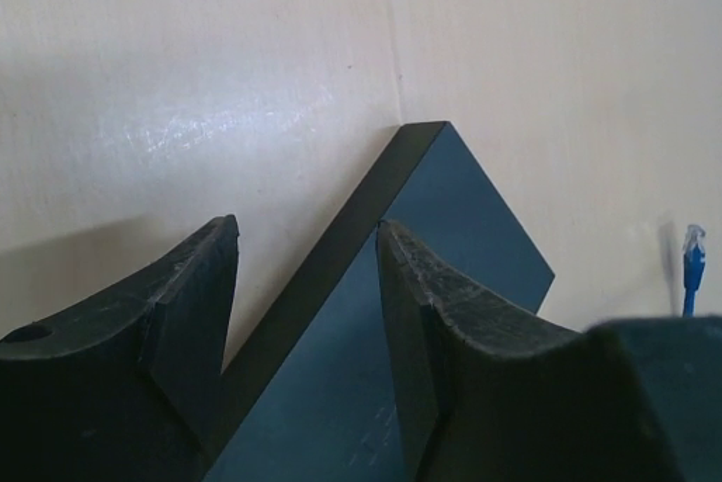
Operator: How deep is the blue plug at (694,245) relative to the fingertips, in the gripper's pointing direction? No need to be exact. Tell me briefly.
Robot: About 10 centimetres, forward only.
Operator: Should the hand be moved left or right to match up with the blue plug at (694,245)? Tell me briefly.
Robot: From what I can see, right.
